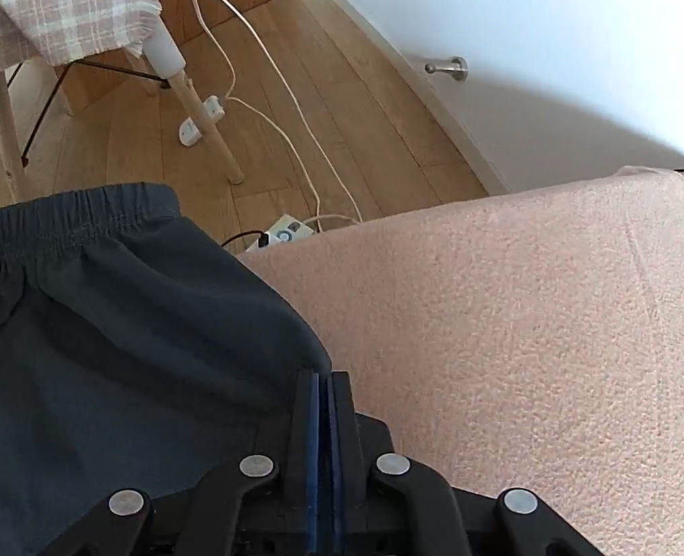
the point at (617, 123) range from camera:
40 cm
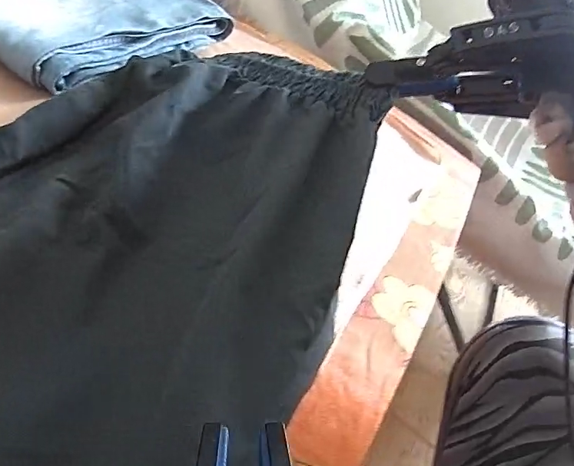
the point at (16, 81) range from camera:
30 cm
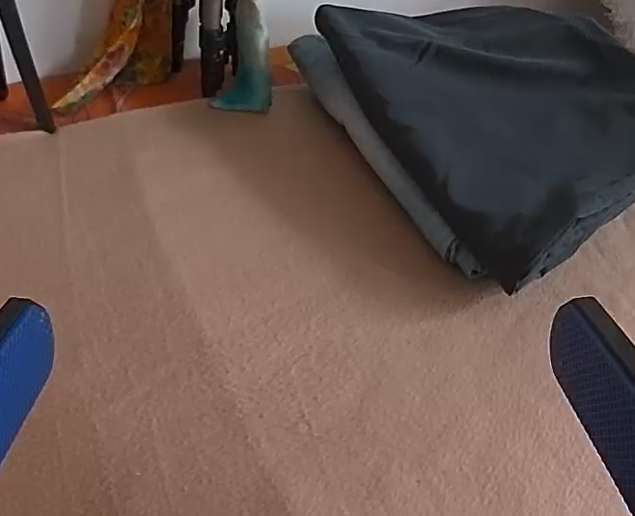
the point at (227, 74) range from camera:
51 cm
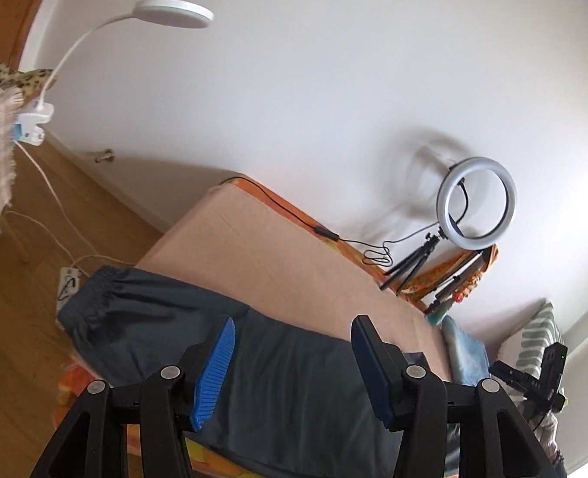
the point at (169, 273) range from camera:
36 cm
